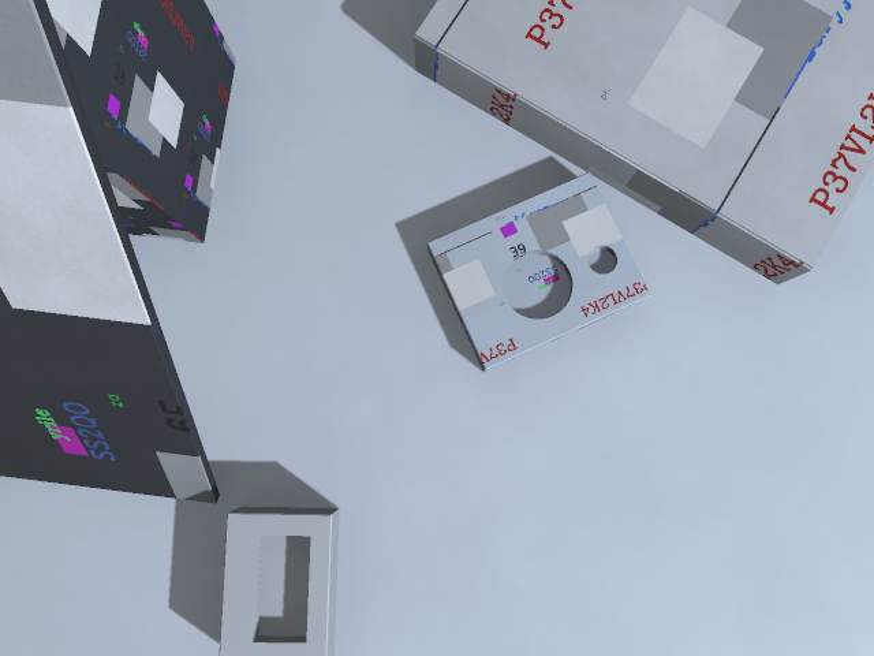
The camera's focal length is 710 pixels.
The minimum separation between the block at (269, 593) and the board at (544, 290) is 3.4 inches.
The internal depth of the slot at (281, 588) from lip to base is 0.4 inches.
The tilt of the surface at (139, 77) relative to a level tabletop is 90 deg.
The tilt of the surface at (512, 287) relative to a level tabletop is 0 deg.
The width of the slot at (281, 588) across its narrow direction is 0.8 inches.
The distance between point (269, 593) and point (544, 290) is 6.8 inches.
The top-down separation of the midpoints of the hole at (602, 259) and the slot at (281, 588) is 7.5 inches.
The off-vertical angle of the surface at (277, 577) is 90 deg.
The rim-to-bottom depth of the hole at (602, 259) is 0.2 inches.
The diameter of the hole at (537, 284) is 1.2 inches.
